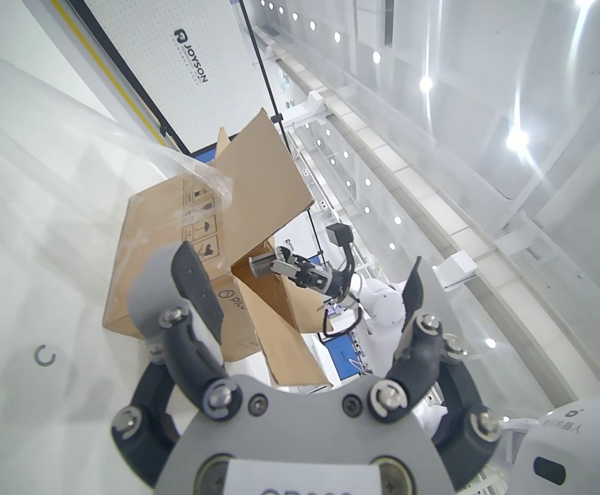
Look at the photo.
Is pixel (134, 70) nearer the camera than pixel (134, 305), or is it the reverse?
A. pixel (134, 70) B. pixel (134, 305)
B. pixel (134, 305)
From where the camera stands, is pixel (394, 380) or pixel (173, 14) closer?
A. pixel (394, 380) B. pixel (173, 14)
A. pixel (394, 380)
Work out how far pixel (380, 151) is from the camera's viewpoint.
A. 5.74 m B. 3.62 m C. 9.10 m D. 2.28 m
A. 5.74 m
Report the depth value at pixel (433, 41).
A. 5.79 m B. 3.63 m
B. 3.63 m
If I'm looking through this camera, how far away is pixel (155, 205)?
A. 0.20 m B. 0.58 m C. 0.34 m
C. 0.34 m
